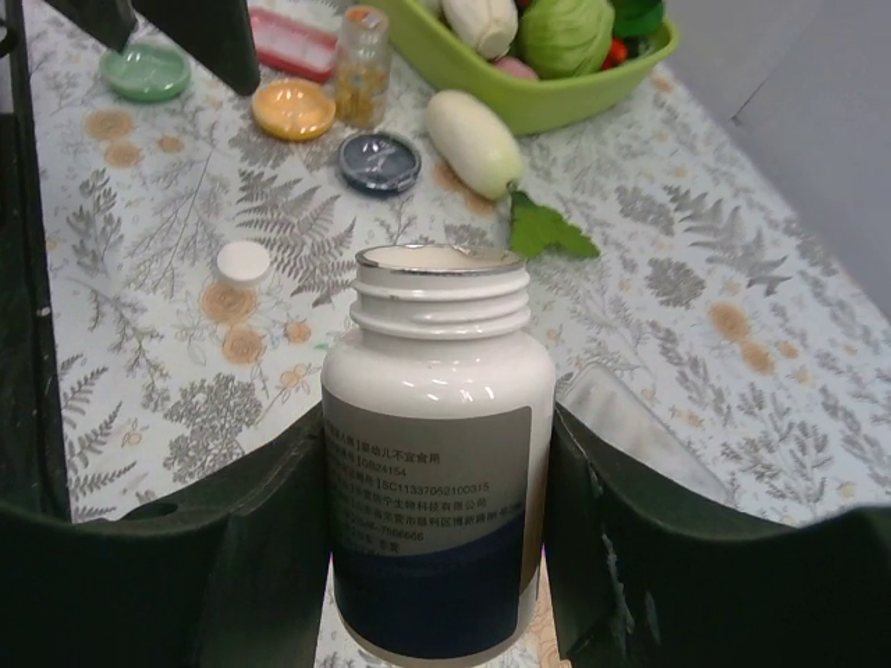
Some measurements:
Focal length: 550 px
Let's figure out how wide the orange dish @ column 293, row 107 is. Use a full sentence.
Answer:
To grasp the orange dish @ column 293, row 107, the gripper must open about 2.9 inches.
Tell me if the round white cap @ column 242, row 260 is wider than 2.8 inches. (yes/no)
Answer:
no
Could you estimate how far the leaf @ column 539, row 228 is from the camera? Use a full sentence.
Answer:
The leaf @ column 539, row 228 has a depth from the camera of 18.1 inches.
